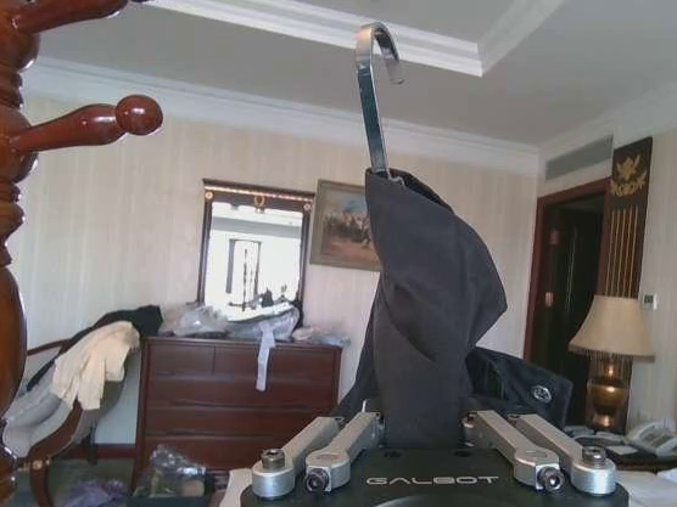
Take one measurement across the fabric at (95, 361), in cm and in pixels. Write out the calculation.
Actual size ≈ 31.0 cm
Opposite edges: (74, 344), (119, 380)
Size in pixels = sqrt((119 - 74)^2 + (380 - 344)^2) = 58 px
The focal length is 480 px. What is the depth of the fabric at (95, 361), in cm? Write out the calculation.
Depth = focal length * actual size / size in pixels = 480 * 31.0 / 58 = 256.6 cm
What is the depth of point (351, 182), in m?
3.533
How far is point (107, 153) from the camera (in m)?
3.112
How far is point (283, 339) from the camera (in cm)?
300.6
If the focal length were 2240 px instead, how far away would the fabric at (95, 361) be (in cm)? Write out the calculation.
Depth = focal length * actual size / size in pixels = 2240 * 31.0 / 58 = 1197.2 cm
